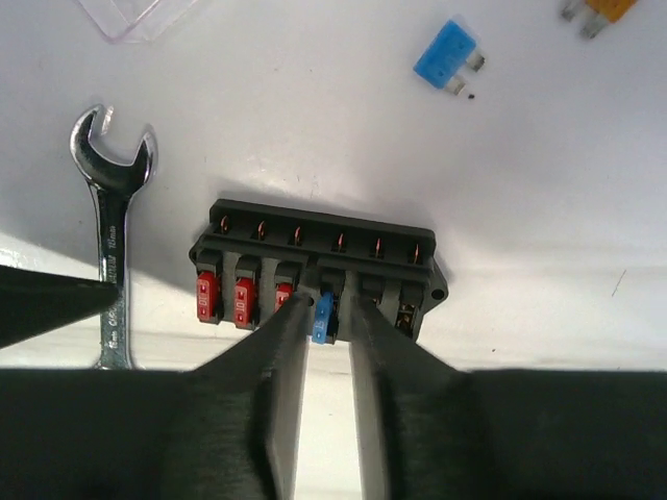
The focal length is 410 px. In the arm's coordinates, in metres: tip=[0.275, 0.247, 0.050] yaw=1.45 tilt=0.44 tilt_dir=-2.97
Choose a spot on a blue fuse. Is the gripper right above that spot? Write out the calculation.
Blue fuse: at (452, 49)
Where the gripper would land: (322, 297)
Gap right in the picture: about 0.041 m
Gap up in the picture: about 0.083 m
Picture right, in the arm's axes = (cos(yaw), sin(yaw)) = (cos(1.45), sin(1.45)) = (0.121, 0.993)
Picture up, in the arm's axes = (-sin(yaw), cos(yaw)) = (-0.993, 0.121)
Move = gap right * picture right + gap up * picture up = 0.041 * (0.121, 0.993) + 0.083 * (-0.993, 0.121) = (-0.077, 0.051) m
Goal = tip + move = (0.275, 0.247) + (-0.077, 0.051) = (0.198, 0.298) m
Distance to move = sqrt((-0.077)^2 + 0.051^2) = 0.092 m
Lined up (within 0.02 m)? 0.092 >= 0.02, so no
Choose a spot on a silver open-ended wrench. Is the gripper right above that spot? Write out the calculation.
Silver open-ended wrench: at (115, 181)
Where the gripper would land: (322, 297)
Gap right in the picture: about -0.092 m
Gap up in the picture: about 0.034 m
Picture right, in the arm's axes = (cos(yaw), sin(yaw)) = (cos(1.45), sin(1.45)) = (0.121, 0.993)
Picture up, in the arm's axes = (-sin(yaw), cos(yaw)) = (-0.993, 0.121)
Move = gap right * picture right + gap up * picture up = -0.092 * (0.121, 0.993) + 0.034 * (-0.993, 0.121) = (-0.045, -0.087) m
Goal = tip + move = (0.275, 0.247) + (-0.045, -0.087) = (0.230, 0.160) m
Distance to move = sqrt((-0.045)^2 + (-0.087)^2) = 0.098 m
Lined up (within 0.02 m)? 0.098 >= 0.02, so no
